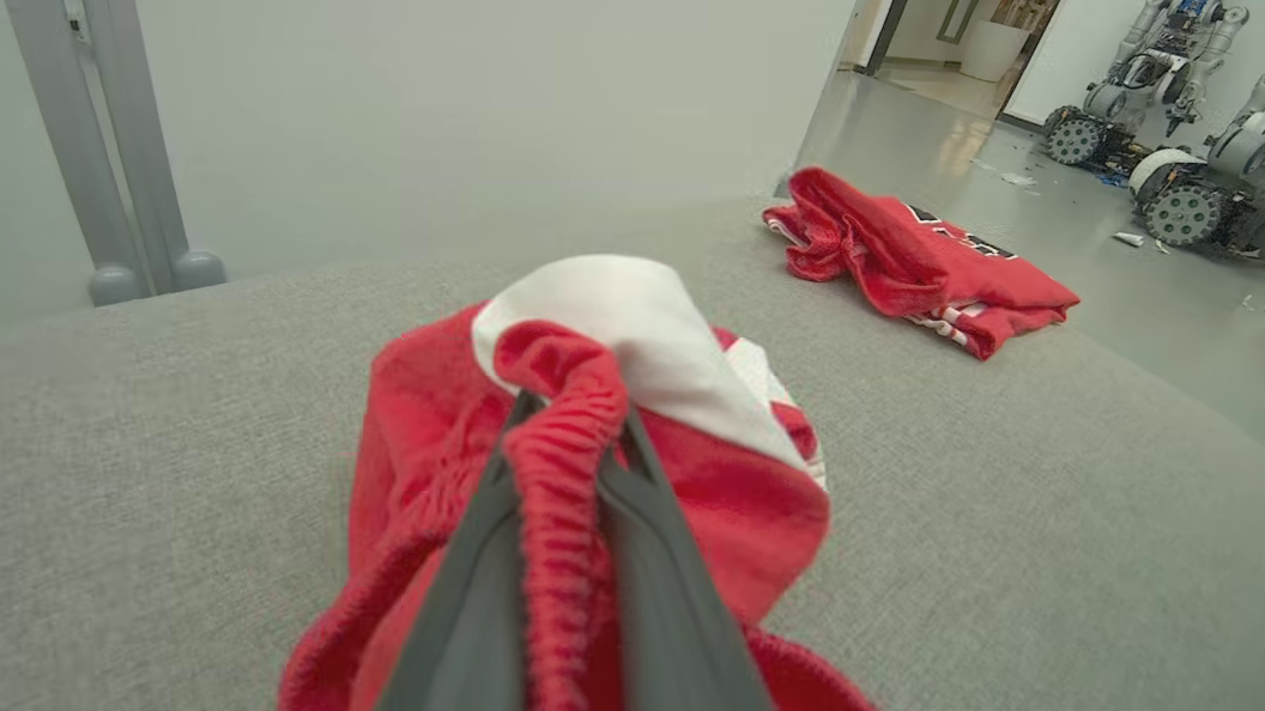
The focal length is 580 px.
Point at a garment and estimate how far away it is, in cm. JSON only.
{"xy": [940, 279], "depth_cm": 34.8}
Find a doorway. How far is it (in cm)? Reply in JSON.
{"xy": [967, 12], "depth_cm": 391.6}
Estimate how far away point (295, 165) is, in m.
0.562
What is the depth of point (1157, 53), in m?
2.633
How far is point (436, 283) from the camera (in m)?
0.326
